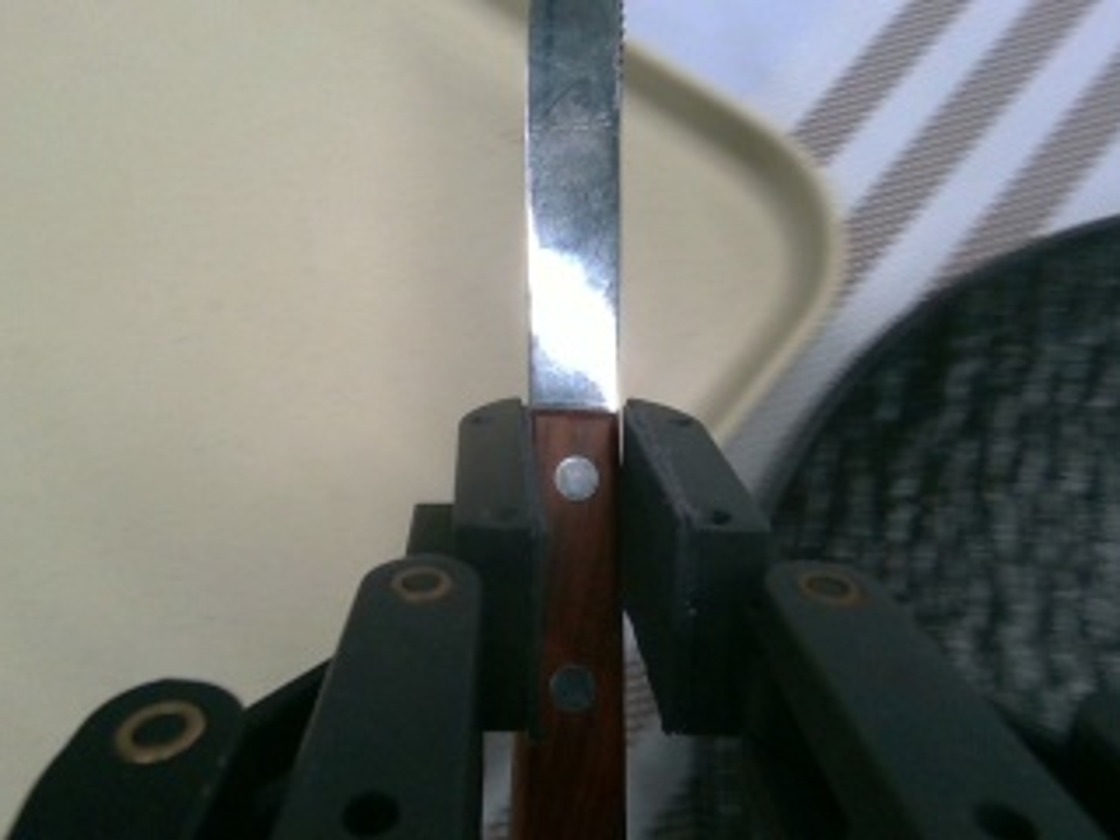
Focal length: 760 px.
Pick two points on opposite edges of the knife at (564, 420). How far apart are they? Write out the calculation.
Actual size ≈ 1.1 cm
Endpoints: (533, 420), (617, 420)
Apparent size = 617 - 533 = 84 px
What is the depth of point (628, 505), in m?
0.092
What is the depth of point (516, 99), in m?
0.184
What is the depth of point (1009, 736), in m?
0.051
